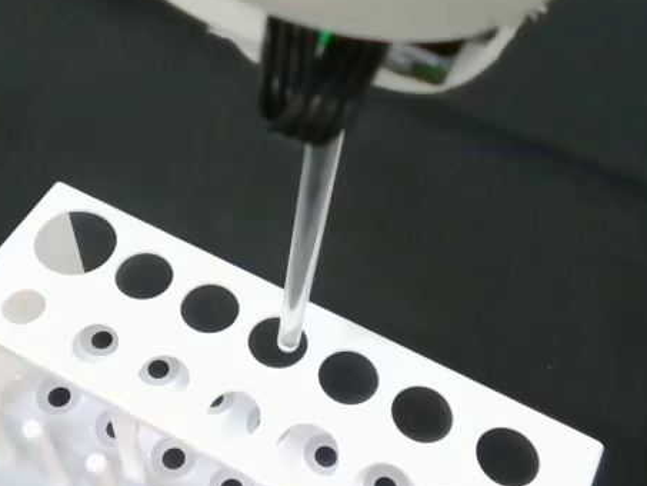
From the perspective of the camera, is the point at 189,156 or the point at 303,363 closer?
the point at 303,363

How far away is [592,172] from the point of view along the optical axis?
0.495 meters

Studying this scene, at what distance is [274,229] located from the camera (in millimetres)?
453

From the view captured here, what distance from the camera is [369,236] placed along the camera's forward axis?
456 millimetres

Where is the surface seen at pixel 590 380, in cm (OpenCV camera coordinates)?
(12.7, 6.6, 42.4)

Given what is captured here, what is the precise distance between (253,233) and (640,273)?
200mm

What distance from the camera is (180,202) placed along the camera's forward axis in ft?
1.497

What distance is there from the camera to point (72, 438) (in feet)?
1.236

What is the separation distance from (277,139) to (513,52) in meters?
0.162

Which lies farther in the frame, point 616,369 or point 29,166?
point 29,166

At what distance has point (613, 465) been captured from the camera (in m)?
0.402

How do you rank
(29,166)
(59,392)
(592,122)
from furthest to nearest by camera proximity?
(592,122) > (29,166) > (59,392)

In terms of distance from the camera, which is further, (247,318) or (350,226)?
(350,226)

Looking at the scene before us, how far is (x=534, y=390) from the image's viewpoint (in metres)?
0.418

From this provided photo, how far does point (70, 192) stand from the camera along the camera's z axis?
0.348 meters

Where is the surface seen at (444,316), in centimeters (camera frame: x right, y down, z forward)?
(6.0, 3.7, 43.5)

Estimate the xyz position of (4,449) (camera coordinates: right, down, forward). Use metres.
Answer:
(-0.131, 0.085, 0.353)

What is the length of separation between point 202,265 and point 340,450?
0.291 feet

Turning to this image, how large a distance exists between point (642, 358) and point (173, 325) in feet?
0.786

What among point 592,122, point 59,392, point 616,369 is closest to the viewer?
point 59,392

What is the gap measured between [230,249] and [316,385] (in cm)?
14.7

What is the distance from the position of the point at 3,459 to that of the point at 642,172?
0.363 m

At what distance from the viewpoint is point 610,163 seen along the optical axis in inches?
19.65
